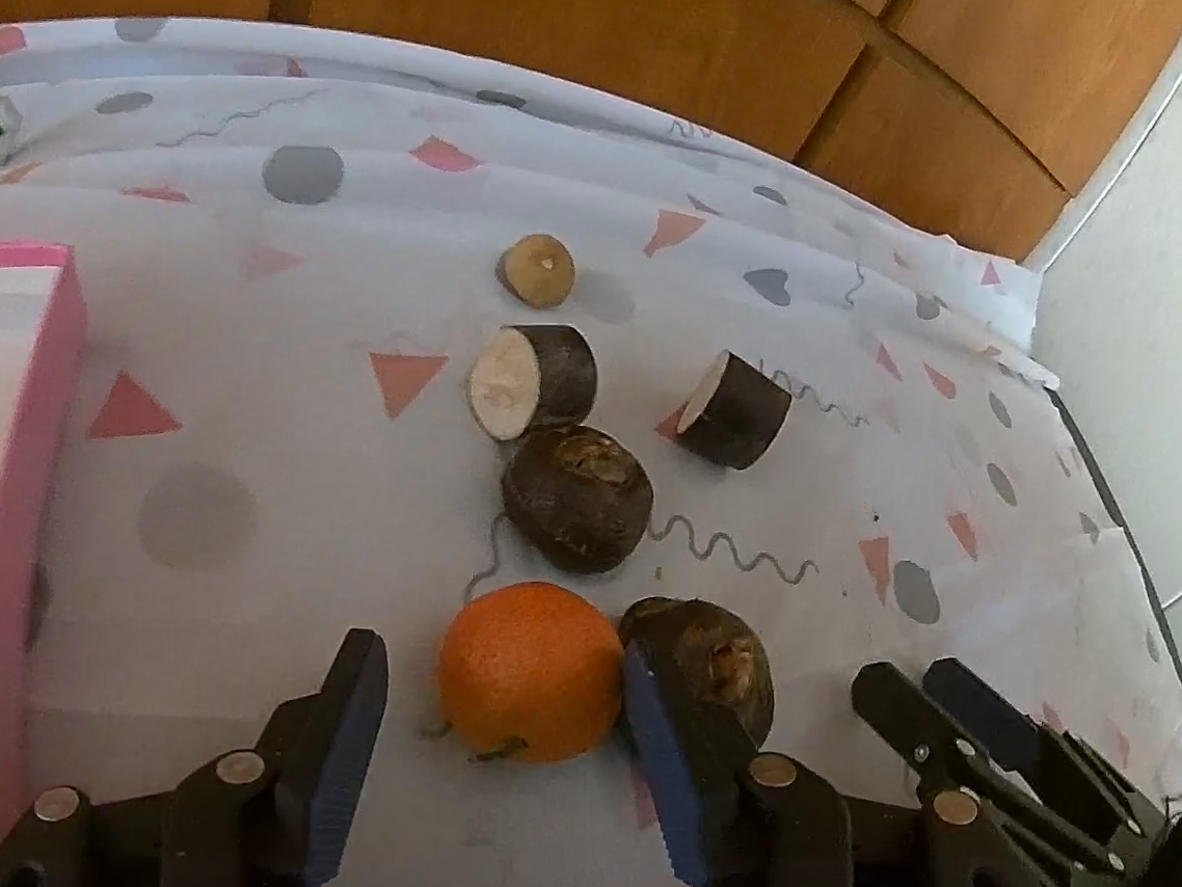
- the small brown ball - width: 1.1 in
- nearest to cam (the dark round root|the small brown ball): the dark round root
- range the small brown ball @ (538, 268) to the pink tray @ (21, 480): 7.1 in
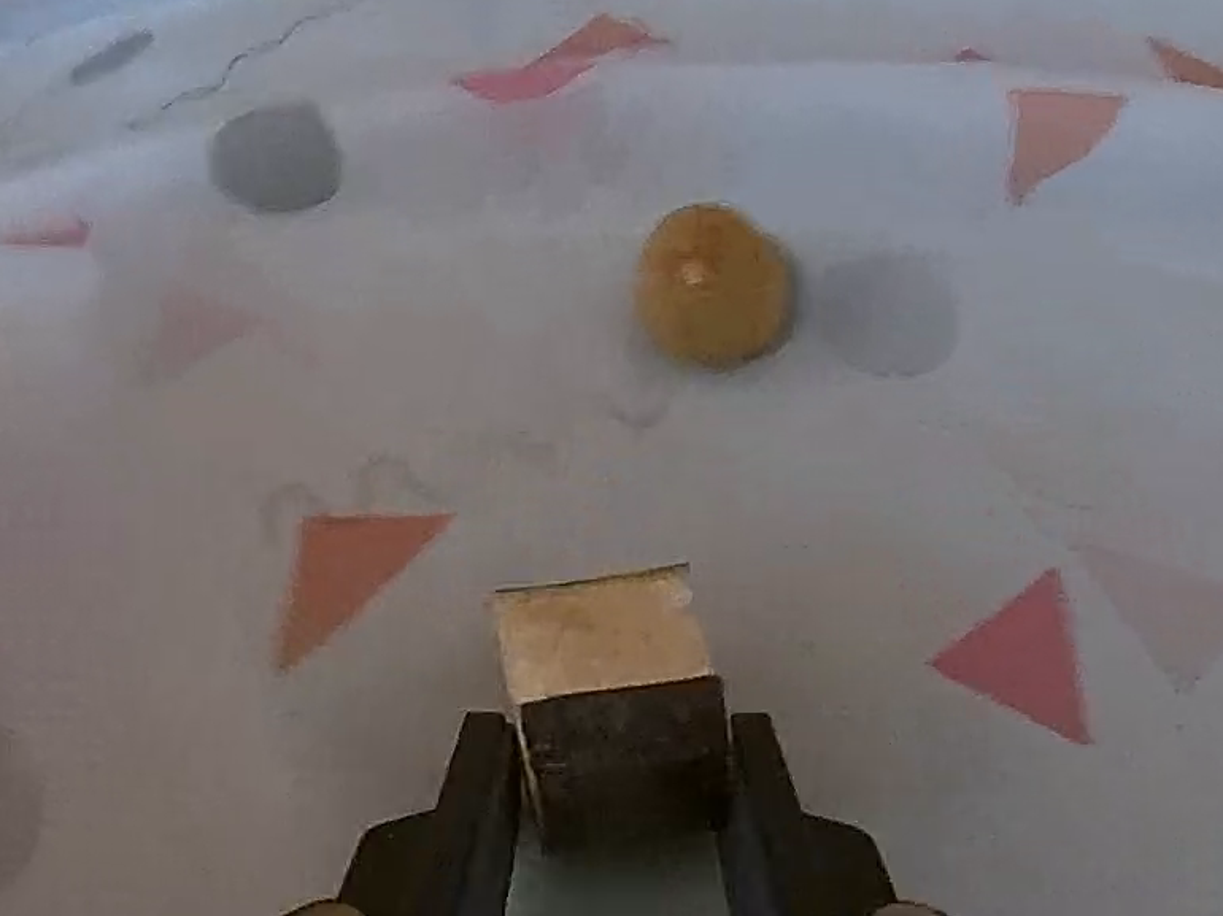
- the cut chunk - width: 0.9 in
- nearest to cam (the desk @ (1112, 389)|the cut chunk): the cut chunk
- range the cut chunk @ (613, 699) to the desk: 4.4 in
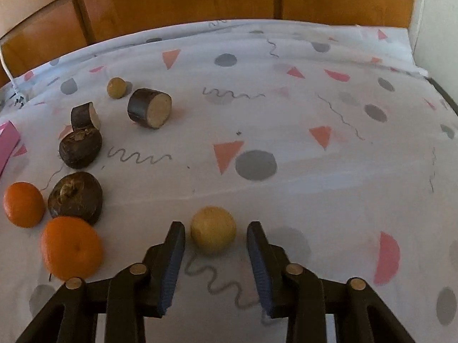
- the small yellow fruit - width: 1.0 in
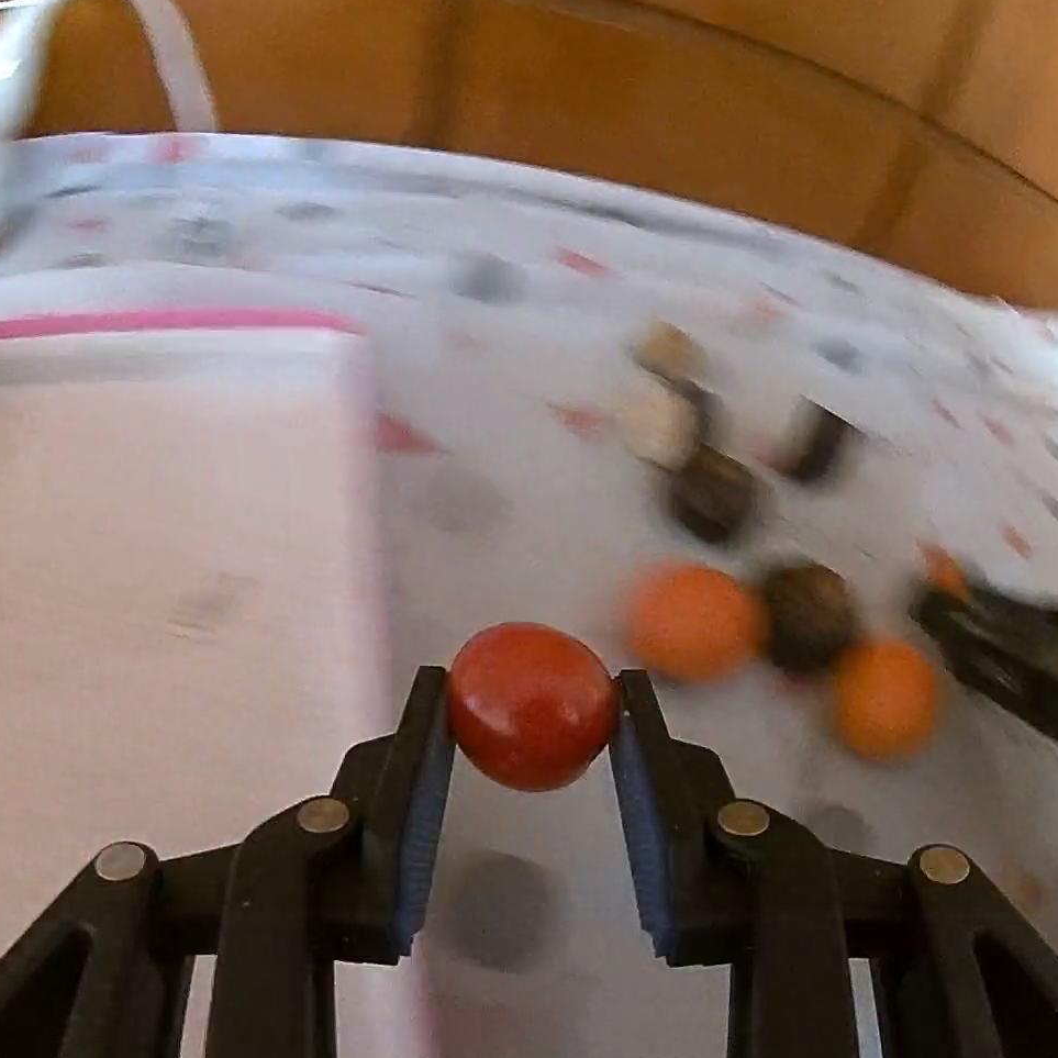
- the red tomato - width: 1.2 in
